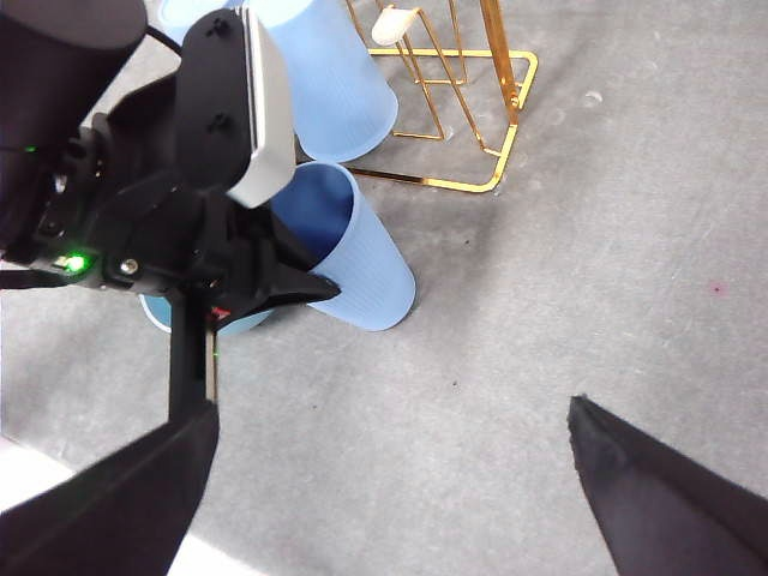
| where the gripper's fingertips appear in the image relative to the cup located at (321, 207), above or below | below |
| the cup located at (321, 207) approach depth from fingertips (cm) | 21.3 |
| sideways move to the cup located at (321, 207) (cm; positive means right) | -4.4 |
